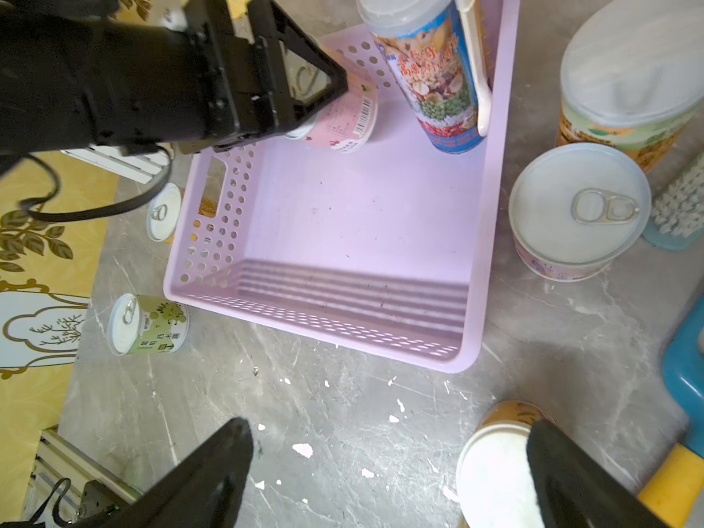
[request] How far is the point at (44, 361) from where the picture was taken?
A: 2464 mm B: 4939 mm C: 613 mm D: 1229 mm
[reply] C
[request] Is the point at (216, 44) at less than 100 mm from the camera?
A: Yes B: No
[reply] B
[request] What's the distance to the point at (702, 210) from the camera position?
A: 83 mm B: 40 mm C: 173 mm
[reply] C
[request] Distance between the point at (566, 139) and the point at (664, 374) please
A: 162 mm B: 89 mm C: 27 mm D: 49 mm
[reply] A
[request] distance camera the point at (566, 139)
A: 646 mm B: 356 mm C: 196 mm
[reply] C
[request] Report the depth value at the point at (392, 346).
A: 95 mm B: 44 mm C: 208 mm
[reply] C
